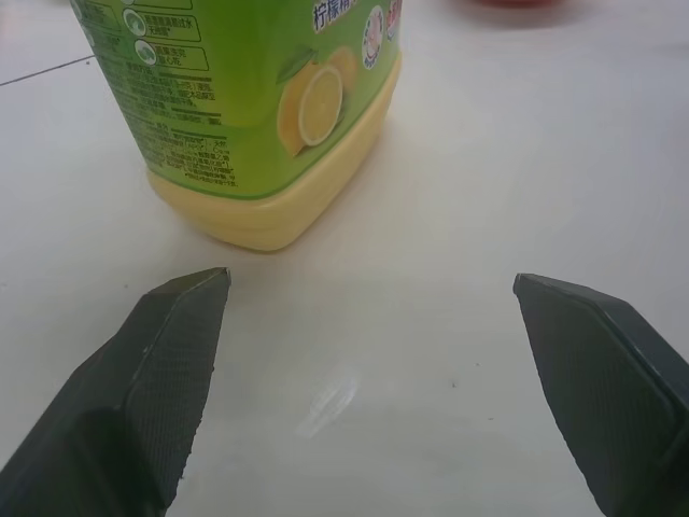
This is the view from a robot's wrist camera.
Compared with the surface at <648, 421>, is the surface at <224, 153> farther from the camera?
Answer:
Yes
depth of the surface at <602, 499>
(Unit: cm)
Answer:
Approx. 6.8 cm
From this vantage point, how far off is the surface at <304, 145>? (Unit: cm)
Answer:
Approx. 15.5 cm
